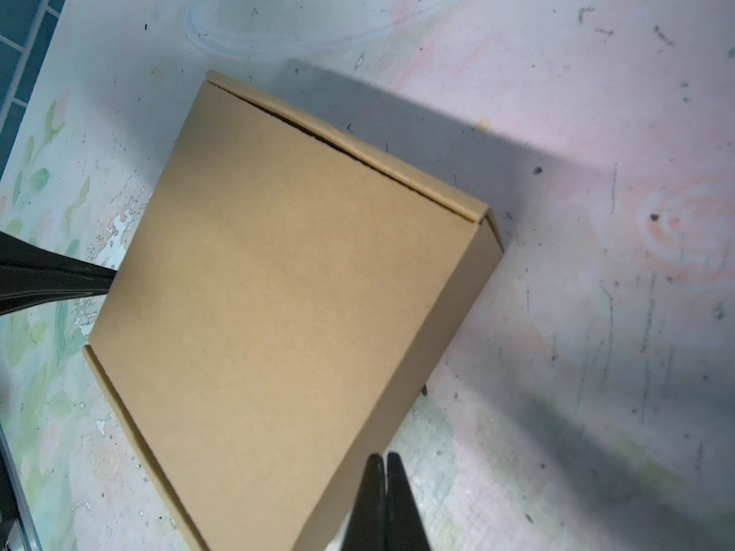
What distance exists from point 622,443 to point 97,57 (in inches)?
20.79

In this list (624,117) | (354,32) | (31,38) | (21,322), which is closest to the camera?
(624,117)

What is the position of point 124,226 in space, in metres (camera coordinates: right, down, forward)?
(-0.206, -0.038, 0.284)

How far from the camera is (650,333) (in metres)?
0.11

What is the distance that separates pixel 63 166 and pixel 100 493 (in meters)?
0.31

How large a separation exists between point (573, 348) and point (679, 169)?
0.228 ft

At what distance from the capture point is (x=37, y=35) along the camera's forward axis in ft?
1.55

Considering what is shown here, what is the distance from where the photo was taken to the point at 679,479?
9.7cm

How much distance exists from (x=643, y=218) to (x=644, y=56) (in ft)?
0.20

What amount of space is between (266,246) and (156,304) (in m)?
0.07

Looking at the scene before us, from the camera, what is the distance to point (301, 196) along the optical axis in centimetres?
12.3

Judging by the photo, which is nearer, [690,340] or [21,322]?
[690,340]

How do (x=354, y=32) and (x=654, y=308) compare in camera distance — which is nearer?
(x=654, y=308)

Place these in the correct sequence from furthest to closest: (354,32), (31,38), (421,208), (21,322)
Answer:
(31,38)
(21,322)
(354,32)
(421,208)

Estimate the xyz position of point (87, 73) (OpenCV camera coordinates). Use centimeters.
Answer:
(-30.1, -20.3, 36.7)

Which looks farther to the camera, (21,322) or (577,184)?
(21,322)

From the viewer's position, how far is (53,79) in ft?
1.36

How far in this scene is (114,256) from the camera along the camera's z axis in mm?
285

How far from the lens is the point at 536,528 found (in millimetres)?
113

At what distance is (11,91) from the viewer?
0.47 meters

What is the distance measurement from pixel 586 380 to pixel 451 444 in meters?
0.06

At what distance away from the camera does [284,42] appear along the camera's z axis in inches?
8.67

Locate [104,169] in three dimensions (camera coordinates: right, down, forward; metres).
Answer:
(-0.247, -0.092, 0.317)
